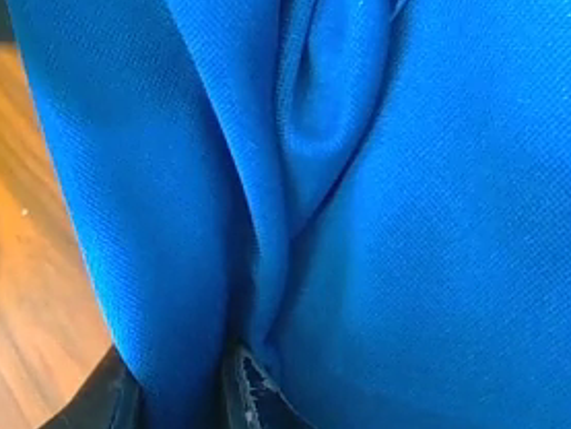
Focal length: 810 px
[INFO] the spot at (392,388) or the spot at (260,425) in front: The spot at (260,425).
[INFO] Euclidean the spot at (106,277)–the spot at (396,215): 0.042 metres.
[INFO] the spot at (283,71) depth (from camera): 0.115 metres.
